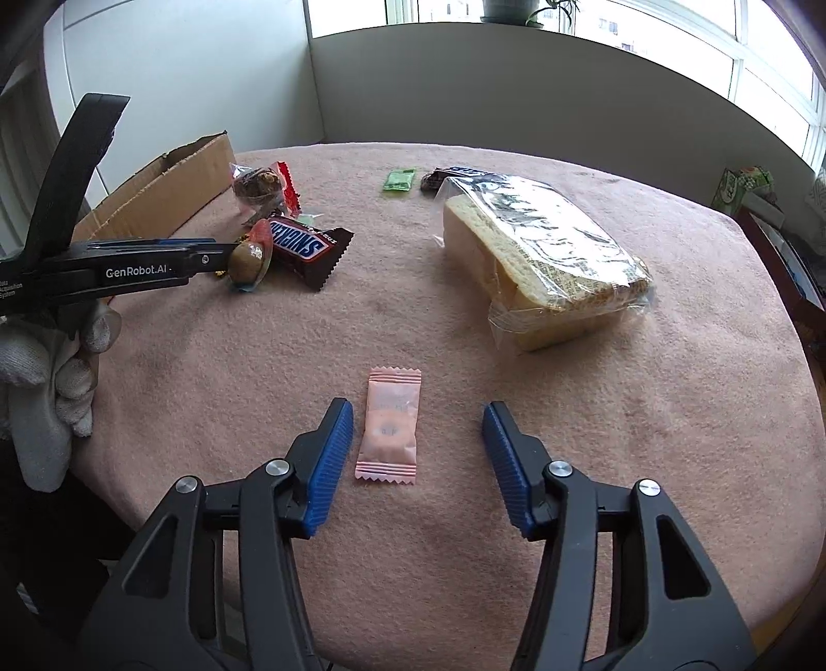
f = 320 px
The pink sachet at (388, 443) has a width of 2.0 centimeters.
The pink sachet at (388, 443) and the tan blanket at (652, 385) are 12.7 centimeters apart.
